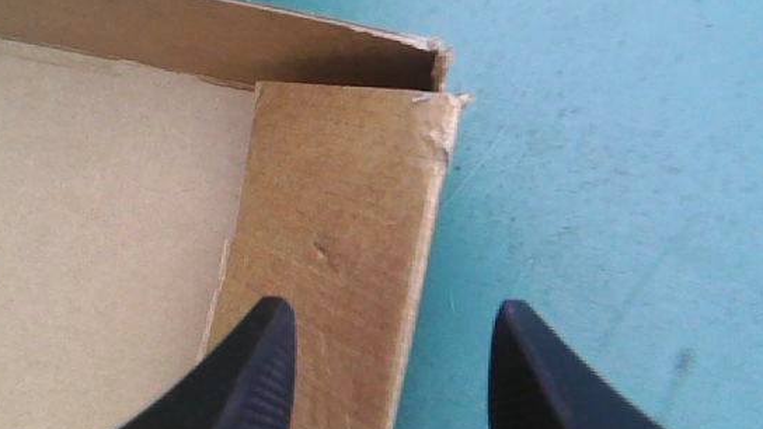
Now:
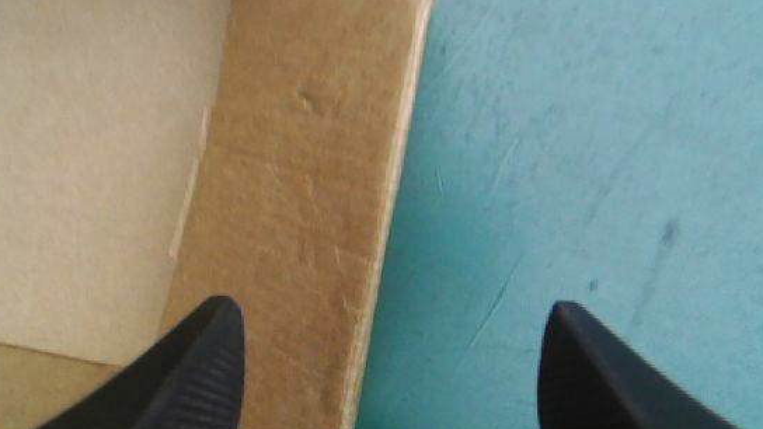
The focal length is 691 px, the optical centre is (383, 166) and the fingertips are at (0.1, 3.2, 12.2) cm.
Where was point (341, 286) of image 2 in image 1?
out of view
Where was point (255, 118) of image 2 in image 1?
[272, 259]
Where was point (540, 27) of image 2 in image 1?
[556, 145]
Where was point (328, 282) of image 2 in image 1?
out of view
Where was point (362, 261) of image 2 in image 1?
out of view
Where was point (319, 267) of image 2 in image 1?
out of view
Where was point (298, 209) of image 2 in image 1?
[311, 365]
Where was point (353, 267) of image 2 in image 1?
out of view
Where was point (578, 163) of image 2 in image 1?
[592, 287]
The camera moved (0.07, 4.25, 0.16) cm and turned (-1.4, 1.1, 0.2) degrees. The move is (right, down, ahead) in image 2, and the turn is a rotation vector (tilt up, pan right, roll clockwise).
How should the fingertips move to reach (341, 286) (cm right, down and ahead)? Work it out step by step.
In image 1: out of view, so can't triangulate
Depth by eye ≈ 18.7 cm
Right of the camera = (x − centre x) × depth ÷ focal length = (341 − 383) × 18.7 ÷ 691 = -1.1 cm
Down from the camera = (y − centre y) × depth ÷ focal length = (286 − 166) × 18.7 ÷ 691 = 3.2 cm
From the fingertips = (right, down, depth) − fingertips = (-1.1, 3.2, 18.7) − (0.1, 3.2, 12.2) = (-1.2, 0.0, 6.5) cm
Between the fingers? no
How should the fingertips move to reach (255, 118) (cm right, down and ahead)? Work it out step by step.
In image 1: (272, 259)
Lens distortion: small
Without the rotation = (272, 259) rotated by (1.4, -1.1, -0.2) degrees = (259, 243)
Shift in y = 243 − 118 = 125 px
Pixels from centre = 243 − 166 = 77 px
Depth = (focal length × move down − pixels from centre × move ahead) ÷ shift = (691 × 4.25 − 77 × 0.16) ÷ 125 = (2936.75 − 12.32) ÷ 125 = 2924.43 ÷ 125 = 23.4 cm
Right of the camera = (x − centre x) × depth ÷ focal length = (255 − 383) × 23.4 ÷ 691 = -4.3 cm
Down from the camera = (y − centre y) × depth ÷ focal length = (118 − 166) × 23.4 ÷ 691 = -1.6 cm
From the fingertips = (right, down, depth) − fingertips = (-4.3, -1.6, 23.4) − (0.1, 3.2, 12.2) = (-4.4, -4.8, 11.2) cm
Between the fingers? no
